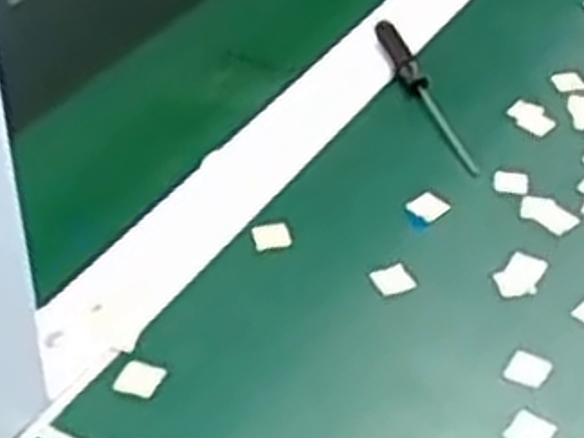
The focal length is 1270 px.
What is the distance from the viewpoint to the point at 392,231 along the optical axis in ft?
1.95

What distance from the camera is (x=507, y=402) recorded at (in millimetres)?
513

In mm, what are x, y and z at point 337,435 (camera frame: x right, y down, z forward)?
(18, 83, 499)

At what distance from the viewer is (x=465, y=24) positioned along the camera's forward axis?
72.6cm

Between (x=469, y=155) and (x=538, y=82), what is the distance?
0.08m

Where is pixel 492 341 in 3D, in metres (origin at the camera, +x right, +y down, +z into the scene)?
(0.085, 0.052, 0.540)

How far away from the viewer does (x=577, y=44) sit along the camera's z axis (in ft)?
2.38

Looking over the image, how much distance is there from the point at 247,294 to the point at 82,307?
0.07 metres

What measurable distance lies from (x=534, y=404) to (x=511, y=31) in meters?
0.29

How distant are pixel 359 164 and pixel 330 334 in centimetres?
11.6

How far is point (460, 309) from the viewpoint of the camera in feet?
1.82

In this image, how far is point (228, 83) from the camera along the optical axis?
69.8 cm

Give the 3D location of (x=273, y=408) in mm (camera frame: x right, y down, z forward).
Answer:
(-7, 74, 511)

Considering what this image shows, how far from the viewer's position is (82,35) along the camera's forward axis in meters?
2.21

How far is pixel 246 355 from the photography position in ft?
1.74

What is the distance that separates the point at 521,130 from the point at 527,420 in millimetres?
201

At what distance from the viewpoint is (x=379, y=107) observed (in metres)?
0.67
